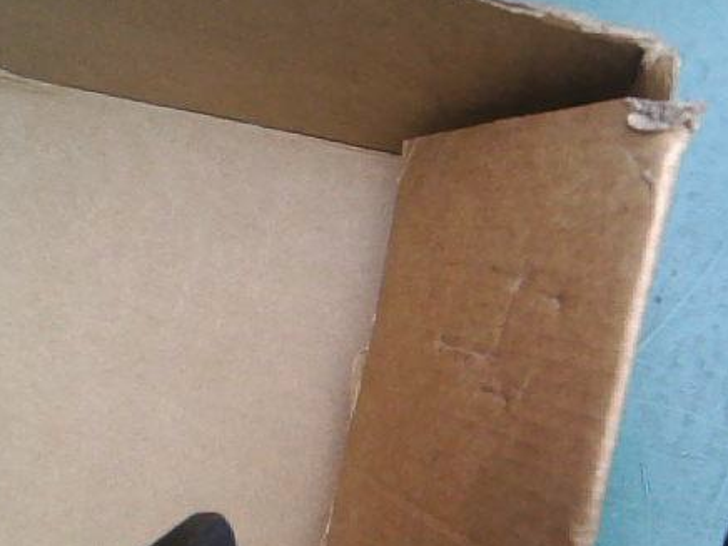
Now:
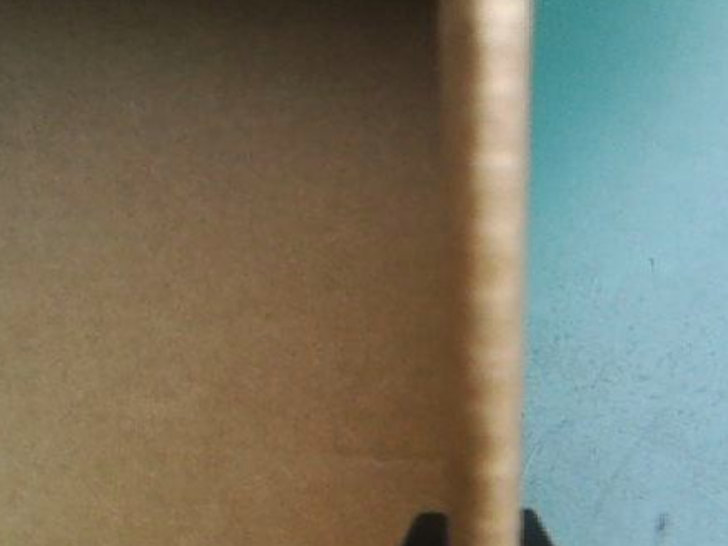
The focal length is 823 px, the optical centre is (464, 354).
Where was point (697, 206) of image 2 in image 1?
out of view
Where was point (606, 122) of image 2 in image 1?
out of view
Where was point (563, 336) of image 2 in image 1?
out of view
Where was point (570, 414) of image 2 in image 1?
out of view
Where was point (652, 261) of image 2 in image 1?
out of view
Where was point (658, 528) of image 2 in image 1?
out of view
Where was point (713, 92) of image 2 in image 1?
out of view
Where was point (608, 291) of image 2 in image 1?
out of view
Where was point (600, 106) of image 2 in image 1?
out of view
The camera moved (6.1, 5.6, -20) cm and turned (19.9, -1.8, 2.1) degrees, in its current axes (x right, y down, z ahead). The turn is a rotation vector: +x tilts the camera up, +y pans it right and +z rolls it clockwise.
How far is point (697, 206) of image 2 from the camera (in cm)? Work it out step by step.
In image 1: out of view, so can't triangulate
Depth ≈ 47.6 cm
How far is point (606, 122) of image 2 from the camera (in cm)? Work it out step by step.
In image 1: out of view, so can't triangulate
Depth ≈ 50.0 cm
